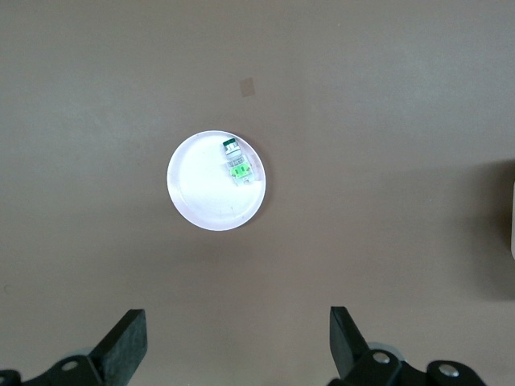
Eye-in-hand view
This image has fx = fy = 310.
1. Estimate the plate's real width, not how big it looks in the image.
183 millimeters.
